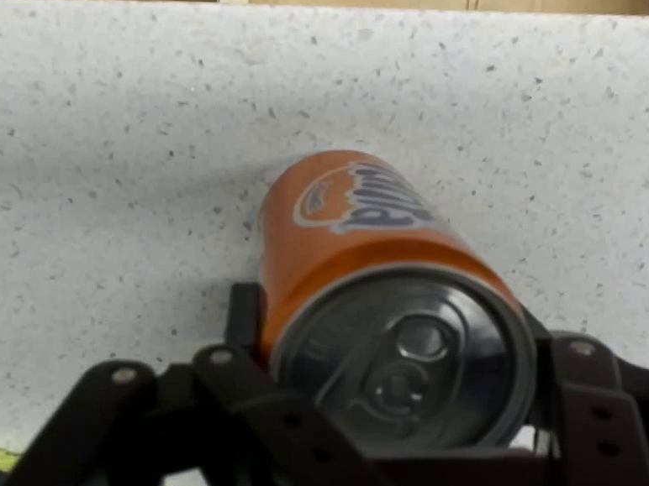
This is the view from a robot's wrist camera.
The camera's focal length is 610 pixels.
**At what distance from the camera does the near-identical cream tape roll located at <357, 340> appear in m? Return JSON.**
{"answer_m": null}

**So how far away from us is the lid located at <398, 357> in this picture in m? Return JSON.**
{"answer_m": 0.132}

